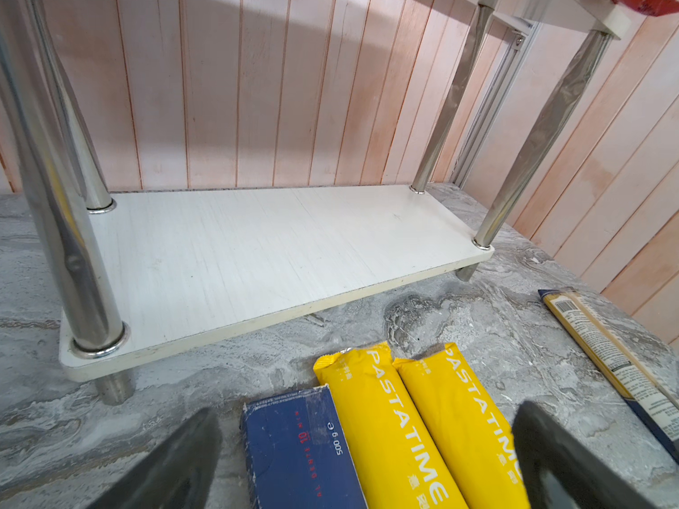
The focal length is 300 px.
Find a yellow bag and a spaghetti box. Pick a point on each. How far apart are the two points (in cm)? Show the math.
Yellow bag: pixel (468, 426), depth ≈ 27.9 cm
Spaghetti box: pixel (298, 455), depth ≈ 21.0 cm
Difference in the image plane ≈ 14.4 cm
Depth difference = 27.9 - 21.0 = 6.9 cm
Total distance = √(difference in the image plane² + depth difference²) = √(14.4² + 6.9²) = 16.0 cm
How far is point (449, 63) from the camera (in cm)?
67.6
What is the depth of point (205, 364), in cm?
27.9
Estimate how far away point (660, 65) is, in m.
0.551
